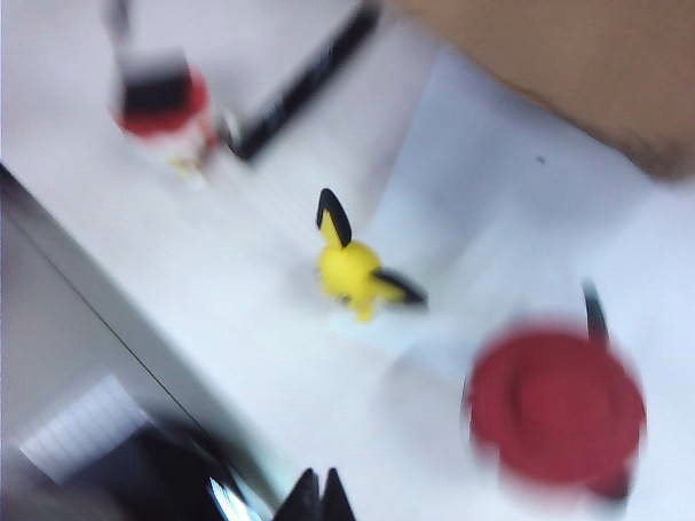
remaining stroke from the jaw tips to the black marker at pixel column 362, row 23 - 30.4cm.
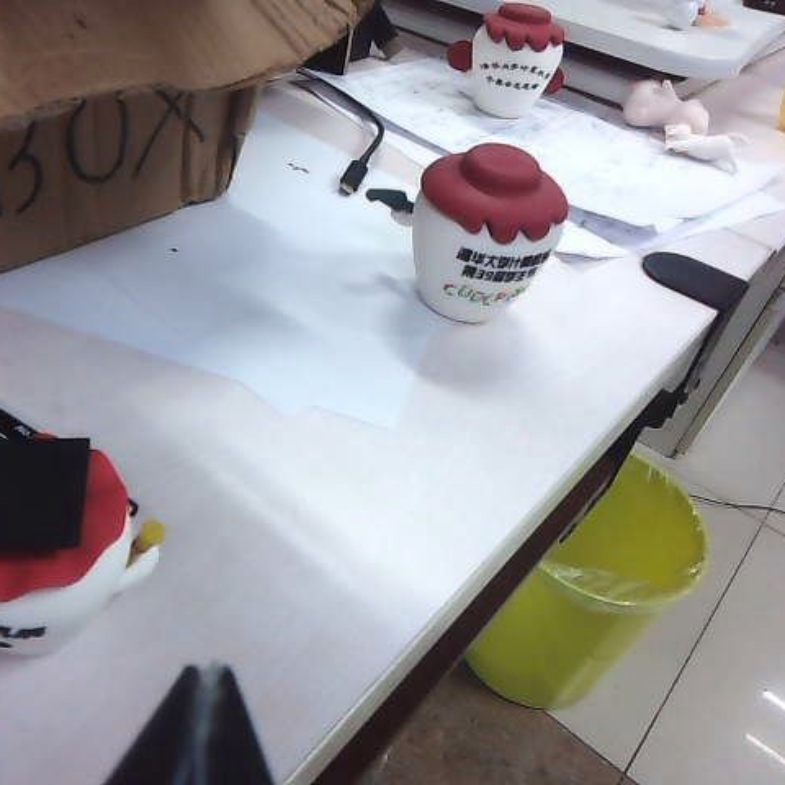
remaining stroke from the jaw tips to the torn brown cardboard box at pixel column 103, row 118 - 28.7cm.
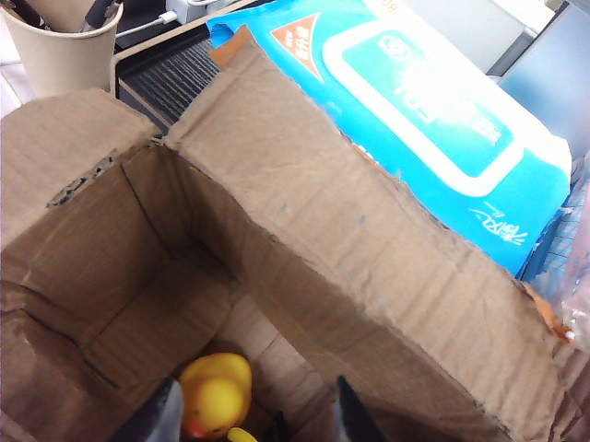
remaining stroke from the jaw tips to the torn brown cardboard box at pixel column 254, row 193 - 8.8cm.
